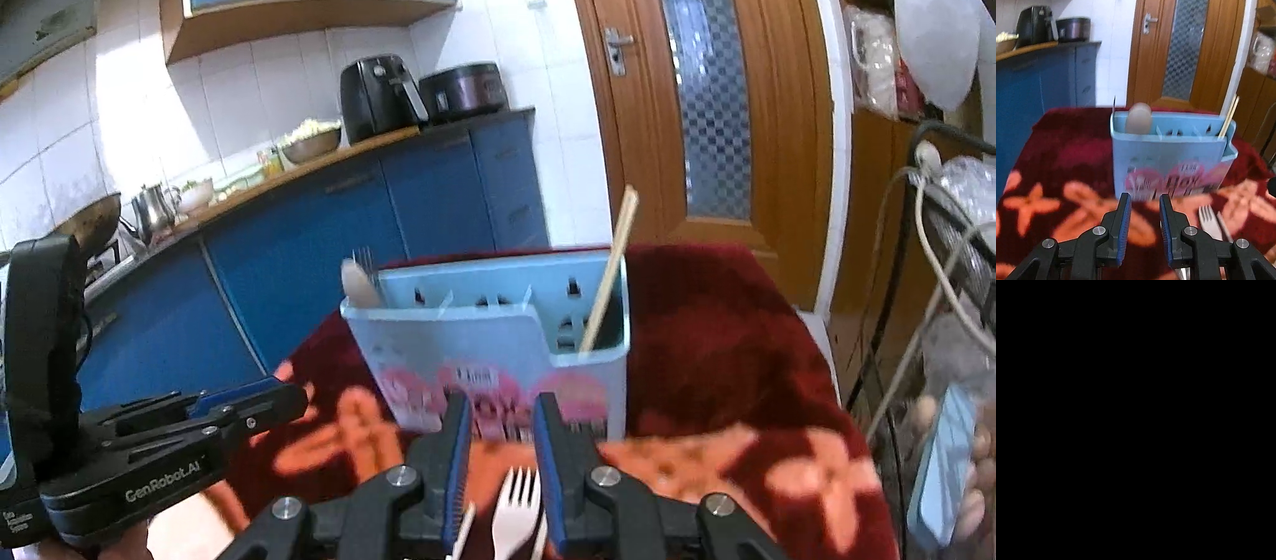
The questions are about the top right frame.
To grasp the wooden spoon located at (1139, 118), the gripper must open about 26mm.
From the lens, the blue kitchen counter located at (1013, 82) is about 454mm away.
